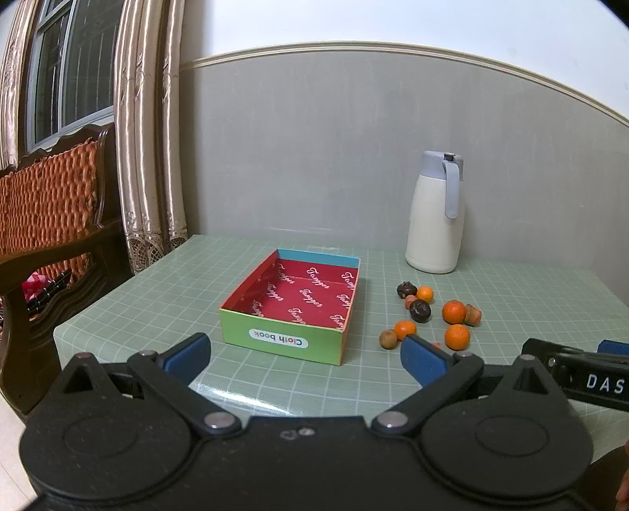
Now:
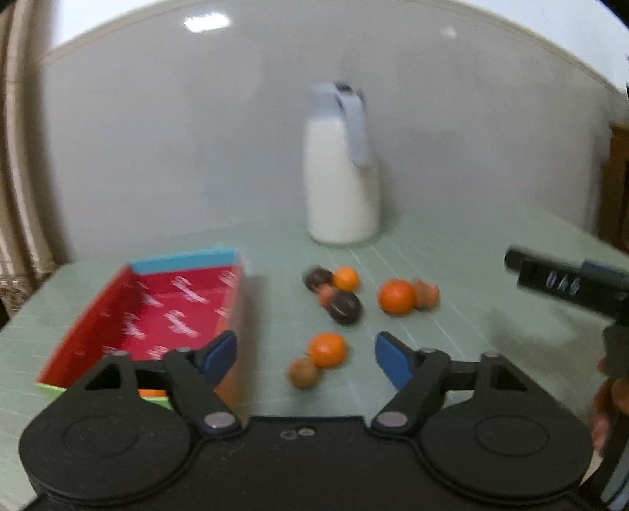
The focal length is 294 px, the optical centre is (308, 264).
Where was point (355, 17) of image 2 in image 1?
[466, 87]
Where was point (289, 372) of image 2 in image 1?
[380, 337]
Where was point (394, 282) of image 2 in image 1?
[454, 302]
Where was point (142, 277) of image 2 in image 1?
[282, 261]
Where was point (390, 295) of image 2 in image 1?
[450, 309]
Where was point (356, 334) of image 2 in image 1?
[424, 328]
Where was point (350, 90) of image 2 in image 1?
[452, 160]
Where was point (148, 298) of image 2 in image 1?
[283, 275]
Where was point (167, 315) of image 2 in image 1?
[301, 291]
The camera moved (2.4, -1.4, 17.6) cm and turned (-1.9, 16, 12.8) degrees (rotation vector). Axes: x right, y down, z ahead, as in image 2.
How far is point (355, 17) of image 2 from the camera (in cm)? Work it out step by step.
In image 1: (466, 87)
Lens distortion: too large to triangulate
Depth: about 43.7 cm
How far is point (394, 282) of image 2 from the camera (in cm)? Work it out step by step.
In image 1: (454, 302)
Lens distortion: too large to triangulate
Depth: about 30.1 cm
